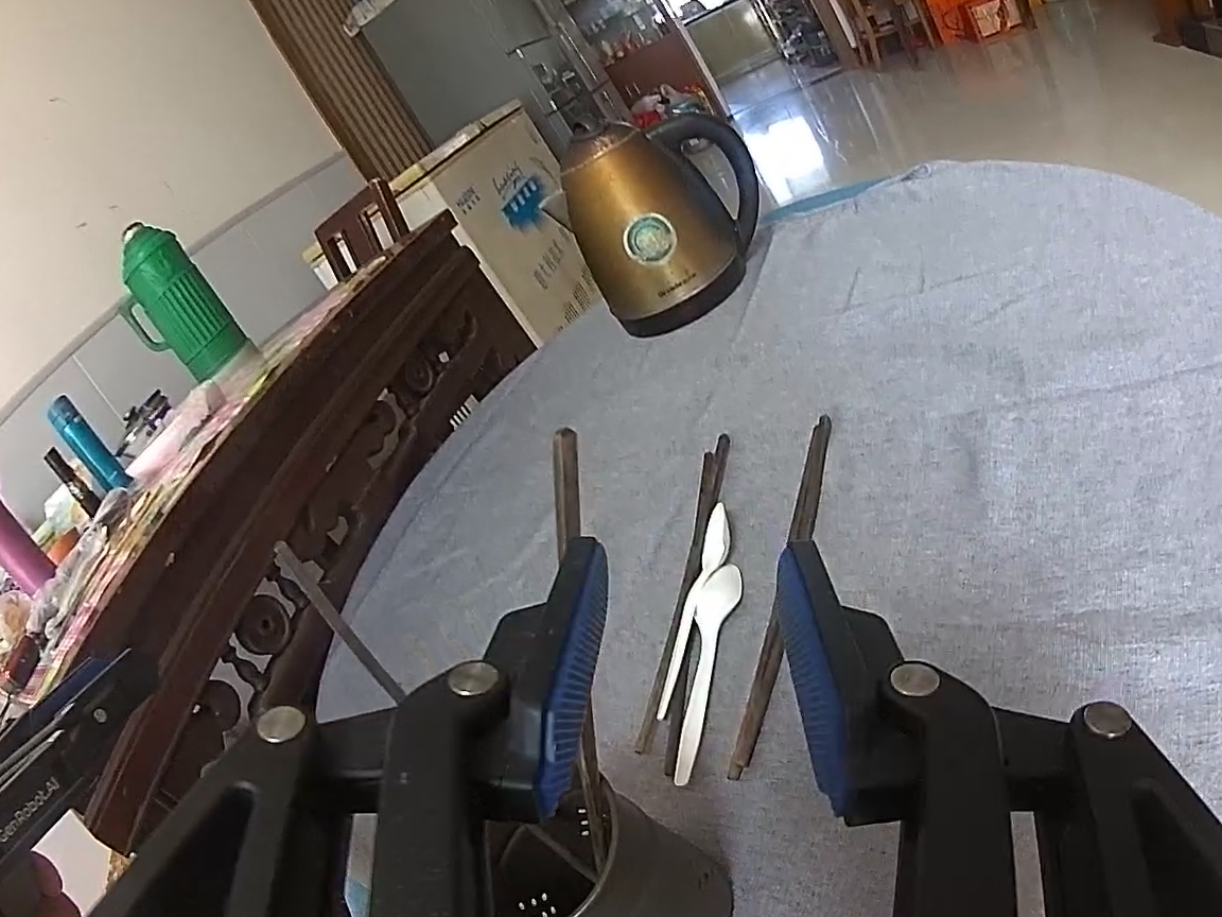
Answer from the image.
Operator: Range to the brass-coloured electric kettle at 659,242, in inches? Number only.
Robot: 24.9
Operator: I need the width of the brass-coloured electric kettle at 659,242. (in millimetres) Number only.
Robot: 210
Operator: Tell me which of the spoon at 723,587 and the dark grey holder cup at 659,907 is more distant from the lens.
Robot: spoon
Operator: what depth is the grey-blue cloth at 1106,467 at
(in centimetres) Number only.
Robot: 29.4
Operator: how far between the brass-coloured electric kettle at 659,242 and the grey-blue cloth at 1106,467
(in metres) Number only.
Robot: 0.460
